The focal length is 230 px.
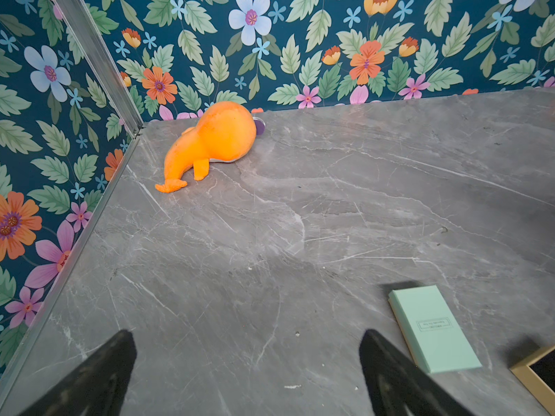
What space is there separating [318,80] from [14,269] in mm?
665

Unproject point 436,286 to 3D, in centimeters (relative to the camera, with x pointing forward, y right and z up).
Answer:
(32.8, 20.3, -9.5)

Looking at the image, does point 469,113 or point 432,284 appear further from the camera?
point 469,113

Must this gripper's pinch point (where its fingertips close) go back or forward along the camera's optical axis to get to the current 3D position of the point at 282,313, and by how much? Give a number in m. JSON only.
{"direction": "forward", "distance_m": 0.214}

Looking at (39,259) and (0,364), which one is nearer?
(0,364)

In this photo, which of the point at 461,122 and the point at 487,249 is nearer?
the point at 487,249

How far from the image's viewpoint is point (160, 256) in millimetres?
359

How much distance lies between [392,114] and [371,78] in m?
0.088

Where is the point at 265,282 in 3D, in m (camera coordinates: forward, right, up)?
(0.332, -0.019, -0.099)

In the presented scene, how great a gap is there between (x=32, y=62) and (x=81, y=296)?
0.392m

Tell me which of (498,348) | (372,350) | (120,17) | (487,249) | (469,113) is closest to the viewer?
(372,350)

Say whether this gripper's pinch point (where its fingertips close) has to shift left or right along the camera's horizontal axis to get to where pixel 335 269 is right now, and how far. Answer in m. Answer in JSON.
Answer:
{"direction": "right", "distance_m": 0.090}

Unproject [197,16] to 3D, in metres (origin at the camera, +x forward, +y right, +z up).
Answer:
(0.460, -0.163, 0.363)

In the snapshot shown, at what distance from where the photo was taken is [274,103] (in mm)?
590

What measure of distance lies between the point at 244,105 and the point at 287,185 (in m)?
0.277

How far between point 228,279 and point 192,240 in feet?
0.305

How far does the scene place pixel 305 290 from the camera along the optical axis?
32.5 centimetres

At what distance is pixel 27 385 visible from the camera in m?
0.257

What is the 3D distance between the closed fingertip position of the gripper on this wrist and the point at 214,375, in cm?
22.9

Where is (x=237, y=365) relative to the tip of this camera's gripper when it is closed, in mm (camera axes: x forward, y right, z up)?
(180, -38, -125)

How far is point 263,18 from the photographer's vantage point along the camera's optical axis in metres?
0.468

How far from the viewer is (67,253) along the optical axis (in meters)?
0.415

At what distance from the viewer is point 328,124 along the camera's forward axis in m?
0.538

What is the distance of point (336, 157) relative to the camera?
1.560 ft

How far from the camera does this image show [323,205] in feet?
1.343

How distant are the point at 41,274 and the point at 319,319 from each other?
469mm

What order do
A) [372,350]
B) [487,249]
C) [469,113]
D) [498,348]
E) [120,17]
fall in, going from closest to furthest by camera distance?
[372,350]
[498,348]
[487,249]
[120,17]
[469,113]
